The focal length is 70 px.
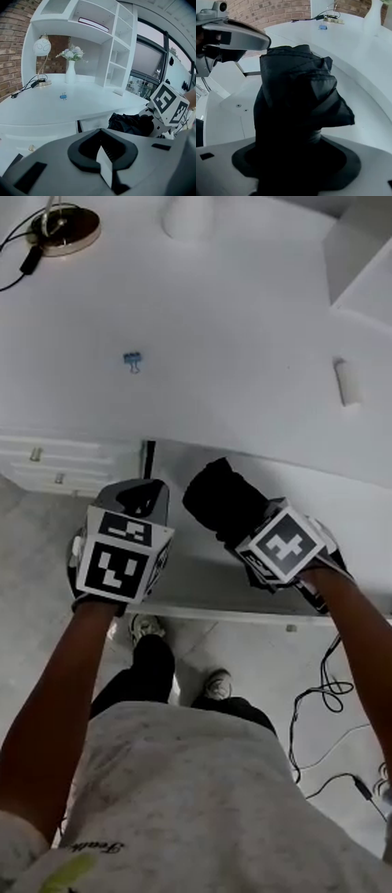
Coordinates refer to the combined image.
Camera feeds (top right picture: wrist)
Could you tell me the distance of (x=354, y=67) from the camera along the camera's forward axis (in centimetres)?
8.9

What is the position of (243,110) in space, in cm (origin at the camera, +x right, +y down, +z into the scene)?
(-14.6, 3.5, 19.4)

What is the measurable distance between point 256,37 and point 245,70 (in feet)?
4.87

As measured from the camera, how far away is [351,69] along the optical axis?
0.313 ft

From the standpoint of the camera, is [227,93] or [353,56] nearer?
[353,56]

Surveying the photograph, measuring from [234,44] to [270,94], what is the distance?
0.09 metres

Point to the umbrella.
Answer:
[296, 91]

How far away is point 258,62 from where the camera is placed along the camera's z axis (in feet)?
3.57

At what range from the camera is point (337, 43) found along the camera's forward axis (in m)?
0.12

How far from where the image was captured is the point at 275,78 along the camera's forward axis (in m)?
0.08

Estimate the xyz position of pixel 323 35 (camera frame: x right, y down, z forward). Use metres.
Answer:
(0.067, -0.148, 0.141)

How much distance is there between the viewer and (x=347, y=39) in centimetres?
11.8

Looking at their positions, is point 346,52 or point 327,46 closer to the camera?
point 346,52

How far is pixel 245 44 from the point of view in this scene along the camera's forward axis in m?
0.08

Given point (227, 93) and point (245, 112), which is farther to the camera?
point (227, 93)

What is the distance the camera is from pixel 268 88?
3.13 inches

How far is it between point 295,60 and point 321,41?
0.350 feet

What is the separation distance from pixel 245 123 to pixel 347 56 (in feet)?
0.94
